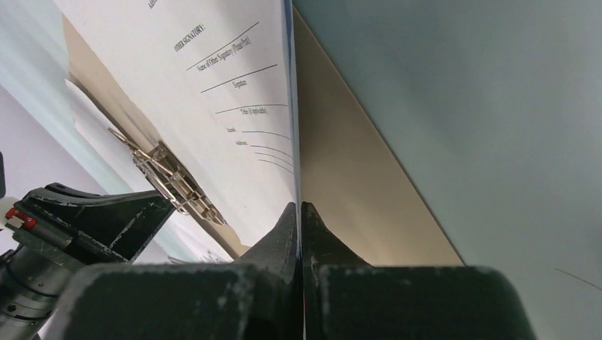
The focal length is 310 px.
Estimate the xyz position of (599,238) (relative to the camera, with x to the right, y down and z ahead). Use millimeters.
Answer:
(92, 21, 94)

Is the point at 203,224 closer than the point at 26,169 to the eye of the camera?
Yes

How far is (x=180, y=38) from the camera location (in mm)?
149

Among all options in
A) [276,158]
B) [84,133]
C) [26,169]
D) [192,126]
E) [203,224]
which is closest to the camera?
[276,158]

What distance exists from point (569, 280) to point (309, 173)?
0.373 feet

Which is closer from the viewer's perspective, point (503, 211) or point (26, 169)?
point (503, 211)

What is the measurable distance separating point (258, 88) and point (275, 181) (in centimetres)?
6.2

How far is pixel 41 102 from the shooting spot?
496 millimetres

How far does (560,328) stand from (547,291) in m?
0.025

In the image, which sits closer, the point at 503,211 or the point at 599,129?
the point at 599,129

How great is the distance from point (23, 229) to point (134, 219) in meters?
0.078

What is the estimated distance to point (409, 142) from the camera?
0.371 feet

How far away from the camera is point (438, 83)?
0.306 ft

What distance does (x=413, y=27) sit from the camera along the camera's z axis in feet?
0.287

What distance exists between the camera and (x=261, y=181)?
194 millimetres

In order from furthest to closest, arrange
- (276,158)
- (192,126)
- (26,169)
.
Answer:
(26,169), (192,126), (276,158)

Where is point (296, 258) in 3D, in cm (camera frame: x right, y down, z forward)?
(-0.1, 2.3, 8.1)

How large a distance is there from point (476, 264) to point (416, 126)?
2.78 inches

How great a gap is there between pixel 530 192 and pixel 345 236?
4.01 inches

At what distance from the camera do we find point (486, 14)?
0.248ft

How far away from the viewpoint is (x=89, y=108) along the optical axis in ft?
1.036

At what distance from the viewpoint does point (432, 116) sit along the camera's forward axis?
0.101 m

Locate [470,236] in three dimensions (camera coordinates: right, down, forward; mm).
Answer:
(69, 27, 125)
